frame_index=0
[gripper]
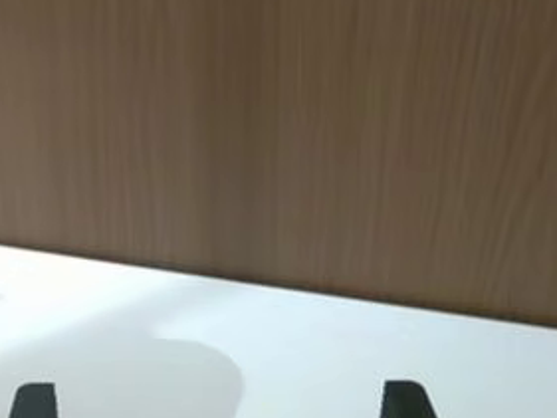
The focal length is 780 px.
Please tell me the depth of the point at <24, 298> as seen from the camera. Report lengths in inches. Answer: about 17.2 in
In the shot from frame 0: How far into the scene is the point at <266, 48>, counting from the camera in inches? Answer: about 16.0 in
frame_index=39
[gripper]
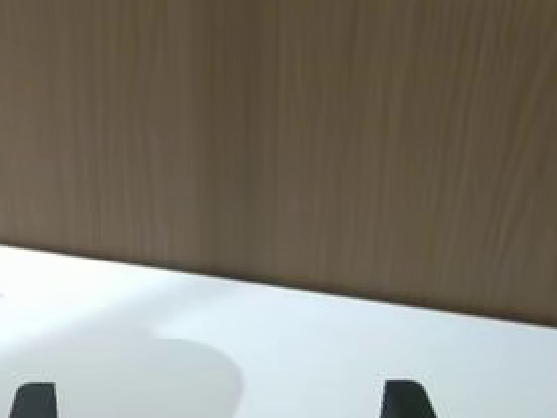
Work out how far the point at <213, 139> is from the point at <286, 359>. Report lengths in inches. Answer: about 5.0 in
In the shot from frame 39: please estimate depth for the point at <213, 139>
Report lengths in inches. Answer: about 17.0 in
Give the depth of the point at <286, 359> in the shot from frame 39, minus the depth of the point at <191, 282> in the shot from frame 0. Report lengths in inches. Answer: -2.6 in
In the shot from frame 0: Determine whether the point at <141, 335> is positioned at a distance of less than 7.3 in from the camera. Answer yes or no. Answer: no
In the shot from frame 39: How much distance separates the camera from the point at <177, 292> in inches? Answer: about 17.7 in
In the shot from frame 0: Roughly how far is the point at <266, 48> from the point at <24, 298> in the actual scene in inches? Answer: about 7.7 in
